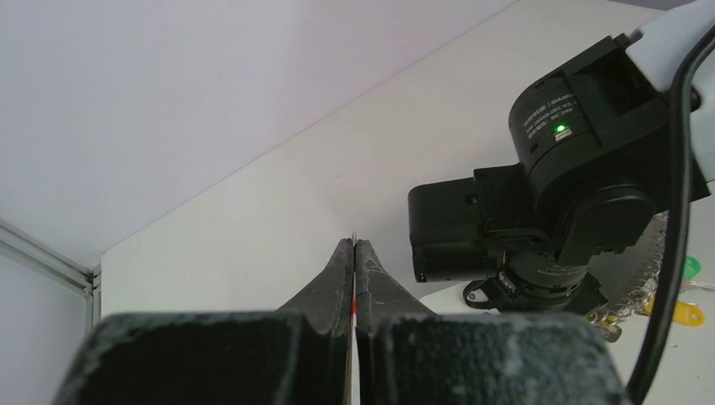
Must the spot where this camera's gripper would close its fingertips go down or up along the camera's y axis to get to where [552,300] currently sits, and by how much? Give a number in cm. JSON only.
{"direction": "down", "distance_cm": 4.9}

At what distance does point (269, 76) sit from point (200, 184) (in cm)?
24.1

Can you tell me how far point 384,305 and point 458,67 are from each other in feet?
2.383

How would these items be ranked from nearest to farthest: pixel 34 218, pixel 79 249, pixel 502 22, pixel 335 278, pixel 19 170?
1. pixel 335 278
2. pixel 19 170
3. pixel 34 218
4. pixel 79 249
5. pixel 502 22

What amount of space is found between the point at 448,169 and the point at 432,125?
0.365 feet

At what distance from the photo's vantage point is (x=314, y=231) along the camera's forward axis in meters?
0.556

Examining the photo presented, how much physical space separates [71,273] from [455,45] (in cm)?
86.9

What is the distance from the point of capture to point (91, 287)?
662 mm

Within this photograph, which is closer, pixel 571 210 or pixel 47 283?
pixel 571 210

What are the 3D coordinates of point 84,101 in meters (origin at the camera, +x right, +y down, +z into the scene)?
(-0.404, -0.152, 0.527)

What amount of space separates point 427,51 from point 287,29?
0.312 metres

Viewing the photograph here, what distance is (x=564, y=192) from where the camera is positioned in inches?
6.47

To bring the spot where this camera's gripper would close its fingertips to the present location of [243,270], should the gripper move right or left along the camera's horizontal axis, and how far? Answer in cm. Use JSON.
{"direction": "left", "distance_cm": 17.5}

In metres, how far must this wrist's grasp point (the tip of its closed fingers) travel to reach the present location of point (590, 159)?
0.105

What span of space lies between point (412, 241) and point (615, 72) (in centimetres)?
13.2

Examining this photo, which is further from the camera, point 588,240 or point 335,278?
point 588,240

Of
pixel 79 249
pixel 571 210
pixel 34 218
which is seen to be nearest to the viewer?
pixel 571 210

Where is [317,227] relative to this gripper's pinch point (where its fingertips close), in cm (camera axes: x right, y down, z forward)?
(-6.4, 1.6, 41.0)

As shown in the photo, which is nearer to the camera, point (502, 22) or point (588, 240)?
point (588, 240)

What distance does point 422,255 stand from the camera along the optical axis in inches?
8.89

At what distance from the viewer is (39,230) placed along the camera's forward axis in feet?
1.956

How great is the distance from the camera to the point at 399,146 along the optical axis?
0.620m

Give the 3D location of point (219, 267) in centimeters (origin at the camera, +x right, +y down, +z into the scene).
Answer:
(-22.0, 9.7, 56.6)

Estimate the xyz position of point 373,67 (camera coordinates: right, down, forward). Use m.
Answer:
(0.027, -0.277, 0.730)

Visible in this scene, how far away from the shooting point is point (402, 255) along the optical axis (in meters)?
0.484

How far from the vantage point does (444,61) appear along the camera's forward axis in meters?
0.742

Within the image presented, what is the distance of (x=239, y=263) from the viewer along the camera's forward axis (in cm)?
55.9
